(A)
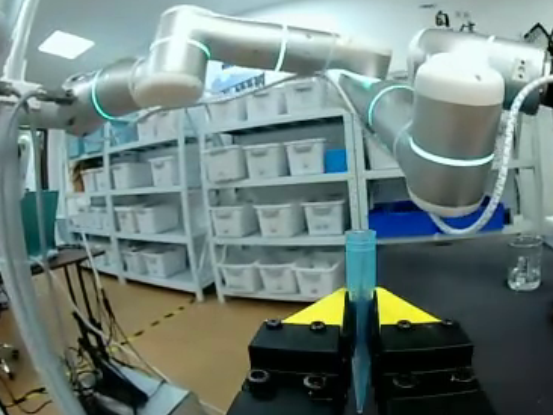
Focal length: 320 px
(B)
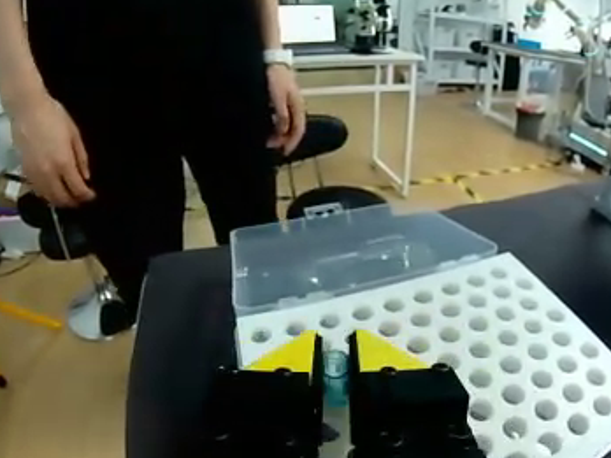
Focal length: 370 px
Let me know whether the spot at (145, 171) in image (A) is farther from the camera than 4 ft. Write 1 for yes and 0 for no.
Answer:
1
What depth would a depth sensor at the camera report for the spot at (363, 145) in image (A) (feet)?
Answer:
around 6.4 ft
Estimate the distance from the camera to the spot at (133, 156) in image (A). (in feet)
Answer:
around 11.0 ft
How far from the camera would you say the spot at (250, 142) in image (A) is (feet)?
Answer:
around 9.1 ft
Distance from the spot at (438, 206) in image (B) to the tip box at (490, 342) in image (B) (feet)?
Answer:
around 6.0 ft
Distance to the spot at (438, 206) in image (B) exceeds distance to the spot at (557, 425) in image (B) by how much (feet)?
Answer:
around 5.8 ft
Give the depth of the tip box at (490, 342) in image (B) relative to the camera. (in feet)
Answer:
around 0.4 ft
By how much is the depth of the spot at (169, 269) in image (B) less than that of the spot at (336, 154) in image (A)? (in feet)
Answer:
5.8 ft
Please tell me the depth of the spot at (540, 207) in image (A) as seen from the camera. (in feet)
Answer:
around 4.9 ft
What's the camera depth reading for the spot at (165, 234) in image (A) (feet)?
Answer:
around 9.1 ft
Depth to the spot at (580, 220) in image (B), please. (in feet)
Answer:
around 1.0 ft
